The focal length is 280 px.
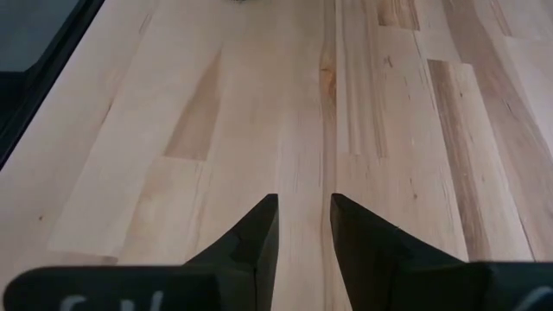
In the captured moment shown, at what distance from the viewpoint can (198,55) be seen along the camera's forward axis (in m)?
0.242

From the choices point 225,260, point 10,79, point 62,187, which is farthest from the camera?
point 10,79

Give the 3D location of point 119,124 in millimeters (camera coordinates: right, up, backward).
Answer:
(-121, 23, -206)

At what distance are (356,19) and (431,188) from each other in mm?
181

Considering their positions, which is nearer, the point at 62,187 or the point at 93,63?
the point at 62,187

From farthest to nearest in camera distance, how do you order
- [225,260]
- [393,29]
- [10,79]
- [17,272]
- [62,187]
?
[393,29] > [10,79] > [62,187] > [17,272] > [225,260]

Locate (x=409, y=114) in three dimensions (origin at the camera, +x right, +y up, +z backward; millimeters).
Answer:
(103, 34, -229)

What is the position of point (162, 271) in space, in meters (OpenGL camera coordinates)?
(-0.015, -0.014, -0.034)

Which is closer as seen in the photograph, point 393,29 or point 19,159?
point 19,159

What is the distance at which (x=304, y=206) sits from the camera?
188mm

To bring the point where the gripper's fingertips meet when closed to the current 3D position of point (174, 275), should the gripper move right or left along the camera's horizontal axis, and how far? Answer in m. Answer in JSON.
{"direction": "left", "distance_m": 0.024}

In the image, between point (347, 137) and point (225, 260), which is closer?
point (225, 260)

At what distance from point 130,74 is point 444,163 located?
0.257m

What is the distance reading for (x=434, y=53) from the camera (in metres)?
0.264

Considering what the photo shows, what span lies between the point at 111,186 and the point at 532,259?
0.922ft

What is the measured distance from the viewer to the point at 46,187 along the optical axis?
181 millimetres

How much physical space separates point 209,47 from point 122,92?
82 millimetres

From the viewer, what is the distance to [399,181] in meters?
0.201

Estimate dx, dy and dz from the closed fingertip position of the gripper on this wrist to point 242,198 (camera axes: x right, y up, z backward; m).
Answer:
(-0.038, -0.010, -0.078)

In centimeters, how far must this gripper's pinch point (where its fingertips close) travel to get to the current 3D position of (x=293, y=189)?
8.3

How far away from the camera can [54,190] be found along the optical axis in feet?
0.593

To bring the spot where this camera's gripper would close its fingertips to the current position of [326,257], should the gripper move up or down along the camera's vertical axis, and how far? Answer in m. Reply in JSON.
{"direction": "down", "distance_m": 0.045}

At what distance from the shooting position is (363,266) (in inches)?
2.88

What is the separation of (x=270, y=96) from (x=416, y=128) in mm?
119

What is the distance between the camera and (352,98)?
0.763 ft

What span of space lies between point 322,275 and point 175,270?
15.1cm

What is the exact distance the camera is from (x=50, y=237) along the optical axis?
0.551 feet
